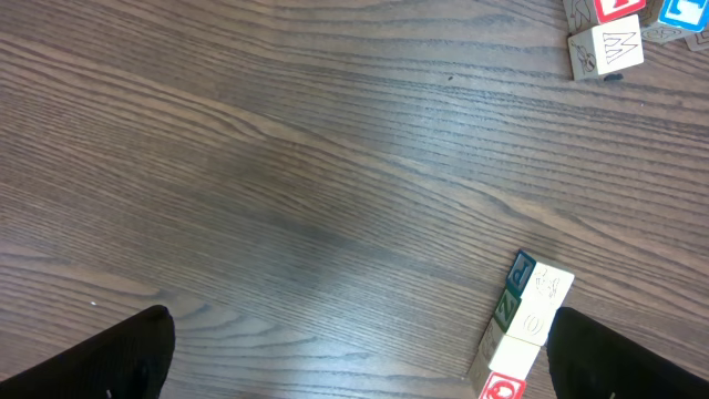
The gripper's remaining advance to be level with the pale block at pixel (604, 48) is eighteen centimetres.
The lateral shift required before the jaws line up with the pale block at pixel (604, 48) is sixteen centimetres right.
